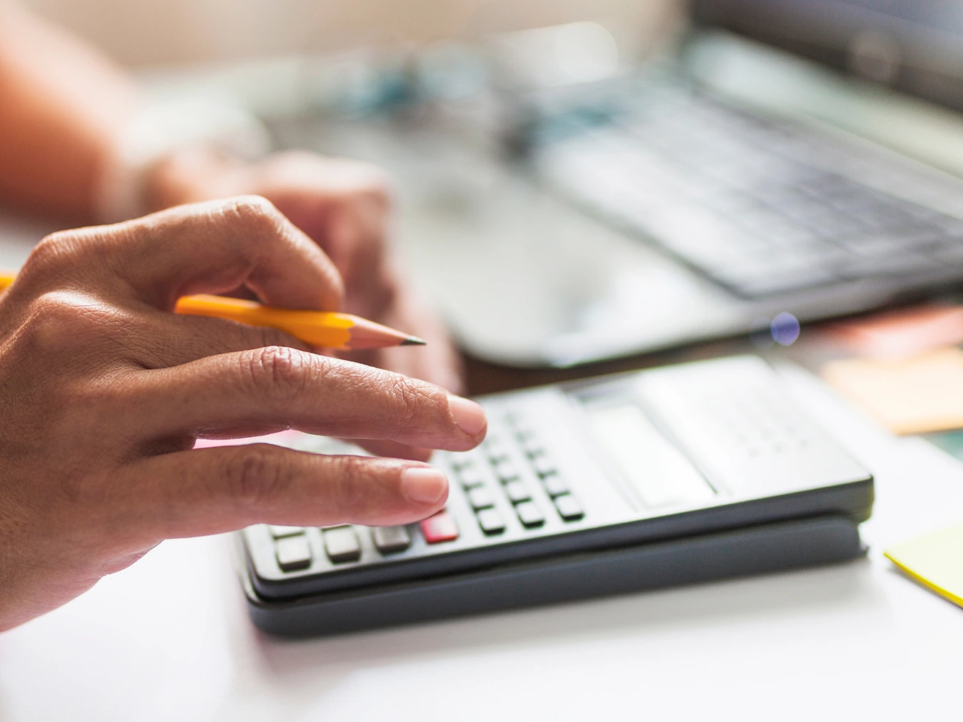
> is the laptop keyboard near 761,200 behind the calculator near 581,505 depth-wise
Yep.
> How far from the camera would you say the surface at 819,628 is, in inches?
Approximately 10.6 in.
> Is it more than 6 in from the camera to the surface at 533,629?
Yep.
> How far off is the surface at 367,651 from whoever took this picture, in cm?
Approximately 27.2 cm.
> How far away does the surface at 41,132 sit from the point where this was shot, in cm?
Approximately 54.0 cm.
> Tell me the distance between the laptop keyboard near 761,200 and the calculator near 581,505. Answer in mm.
Approximately 196 mm.
